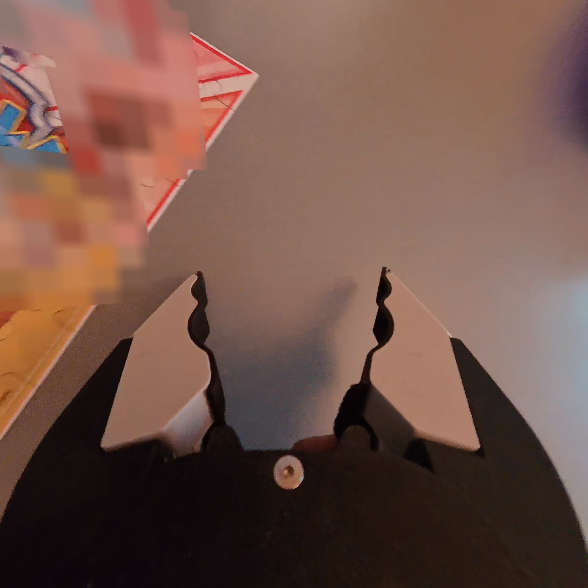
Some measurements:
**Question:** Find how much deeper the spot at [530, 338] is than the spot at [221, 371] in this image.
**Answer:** 0.034 m

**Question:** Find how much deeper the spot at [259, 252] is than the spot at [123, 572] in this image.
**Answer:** 0.124 m

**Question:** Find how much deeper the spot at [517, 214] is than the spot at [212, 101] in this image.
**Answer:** 0.026 m

